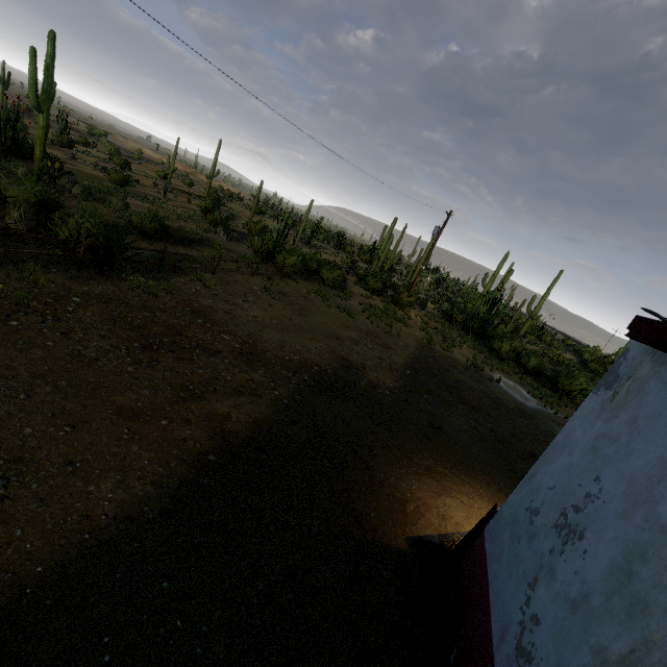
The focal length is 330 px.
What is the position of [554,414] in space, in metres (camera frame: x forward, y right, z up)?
(17.09, 11.35, -4.14)

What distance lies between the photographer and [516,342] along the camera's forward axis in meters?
26.7

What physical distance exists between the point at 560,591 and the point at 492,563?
140 centimetres

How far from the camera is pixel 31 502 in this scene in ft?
11.7

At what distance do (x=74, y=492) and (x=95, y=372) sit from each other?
8.50 feet

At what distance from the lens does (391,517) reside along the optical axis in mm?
5492

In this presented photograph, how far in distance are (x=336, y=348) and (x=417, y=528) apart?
7.29 metres

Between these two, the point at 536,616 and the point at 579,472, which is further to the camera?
the point at 579,472

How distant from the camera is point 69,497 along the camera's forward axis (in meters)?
3.76

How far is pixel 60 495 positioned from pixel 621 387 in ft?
20.5

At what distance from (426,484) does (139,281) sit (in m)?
9.57

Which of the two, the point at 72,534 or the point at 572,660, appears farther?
the point at 72,534

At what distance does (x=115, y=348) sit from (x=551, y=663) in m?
7.71

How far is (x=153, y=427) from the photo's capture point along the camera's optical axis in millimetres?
5148

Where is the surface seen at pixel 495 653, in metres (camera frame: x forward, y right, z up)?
(3.20, 1.56, -3.08)

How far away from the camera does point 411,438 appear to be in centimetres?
818

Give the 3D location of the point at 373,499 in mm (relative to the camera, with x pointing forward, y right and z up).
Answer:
(5707, 687, -2845)

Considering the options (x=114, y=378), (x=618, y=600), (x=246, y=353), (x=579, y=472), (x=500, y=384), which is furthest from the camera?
(x=500, y=384)

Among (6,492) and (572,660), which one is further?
(6,492)

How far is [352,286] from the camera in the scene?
26.6 metres

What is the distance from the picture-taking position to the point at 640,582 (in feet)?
7.34

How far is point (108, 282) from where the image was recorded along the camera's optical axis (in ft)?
32.2

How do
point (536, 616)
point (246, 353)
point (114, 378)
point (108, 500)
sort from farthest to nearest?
point (246, 353)
point (114, 378)
point (108, 500)
point (536, 616)
